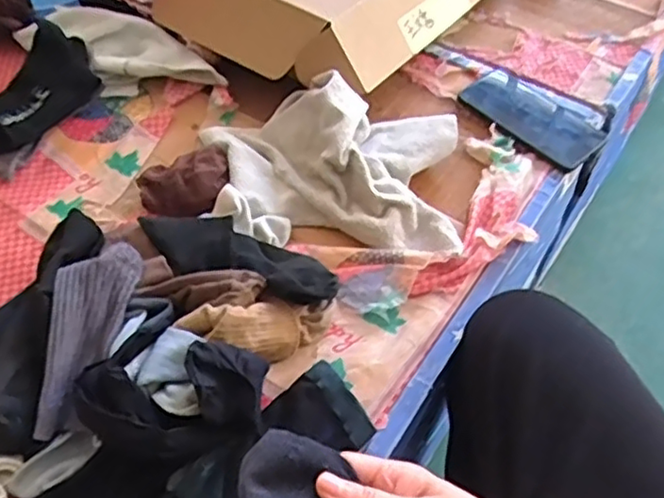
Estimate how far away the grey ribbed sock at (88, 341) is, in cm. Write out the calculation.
Edges: (114, 243), (34, 439)
Real size ≈ 17.0 cm
Apparent size = √((114 - 34)² + (439 - 243)²) = 212 px
Focal length ≈ 660 px
Distance from the camera = focal length × real size / apparent size = 660 × 17.0 / 212 = 52.9 cm
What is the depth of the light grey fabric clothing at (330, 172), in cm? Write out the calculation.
Edges: (198, 134), (457, 144)
Real size ≈ 26.0 cm
Apparent size = √((457 - 198)² + (144 - 134)²) = 259 px
Distance from the camera = focal length × real size / apparent size = 660 × 26.0 / 259 = 66.3 cm
